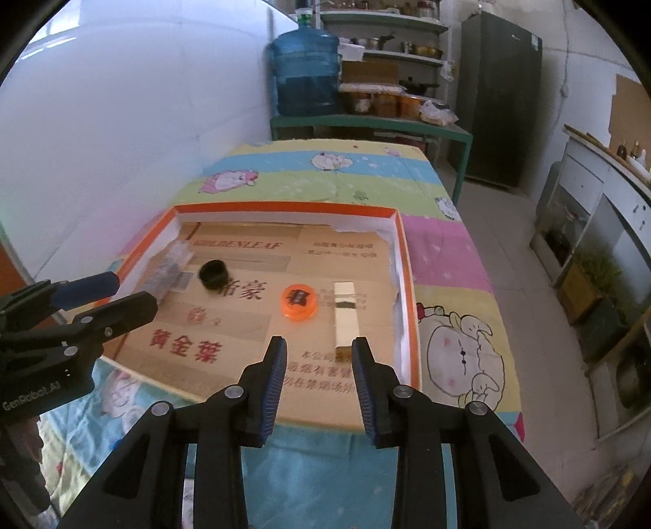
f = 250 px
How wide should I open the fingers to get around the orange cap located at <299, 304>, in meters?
Close to 0.029 m.
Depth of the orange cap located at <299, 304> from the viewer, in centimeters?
I'd estimate 20.1 cm.
